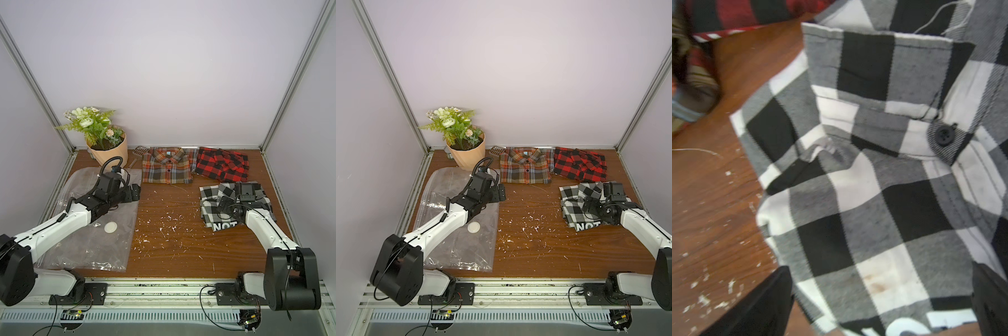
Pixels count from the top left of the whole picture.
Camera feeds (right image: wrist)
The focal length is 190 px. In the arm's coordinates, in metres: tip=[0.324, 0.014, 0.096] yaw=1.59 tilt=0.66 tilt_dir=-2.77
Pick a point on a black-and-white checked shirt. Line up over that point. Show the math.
Black-and-white checked shirt: at (888, 174)
Going straight down, the gripper lands at: (889, 251)
Gap right in the image ≈ -0.001 m
Gap up in the image ≈ 0.055 m
Image right, in the arm's axes = (cos(yaw), sin(yaw)) = (cos(1.59), sin(1.59)) = (-0.019, 1.000)
Image up, in the arm's axes = (-sin(yaw), cos(yaw)) = (-1.000, -0.019)
Move = gap right × image right + gap up × image up = -0.001 × (-0.019, 1.000) + 0.055 × (-1.000, -0.019) = (-0.055, -0.002) m
New position = tip + move = (0.324, 0.014) + (-0.055, -0.002) = (0.269, 0.012) m
Length of the move = √((-0.055)² + (-0.002)²) = 0.055 m
Lined up already (within 0.02 m)? 0.055 ≥ 0.02, so no
